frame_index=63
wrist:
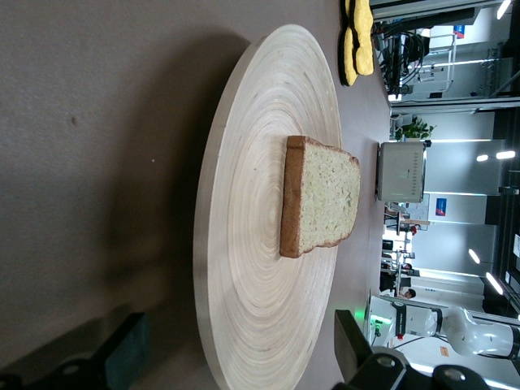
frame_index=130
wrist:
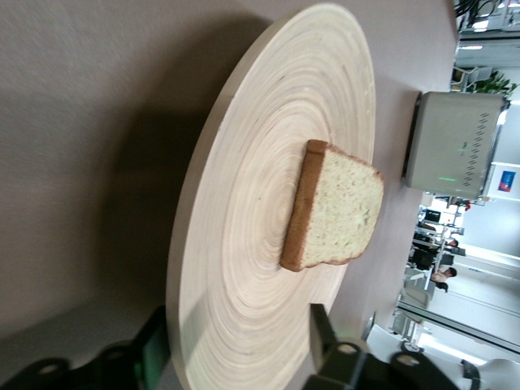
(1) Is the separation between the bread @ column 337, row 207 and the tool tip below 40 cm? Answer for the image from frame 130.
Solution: Yes.
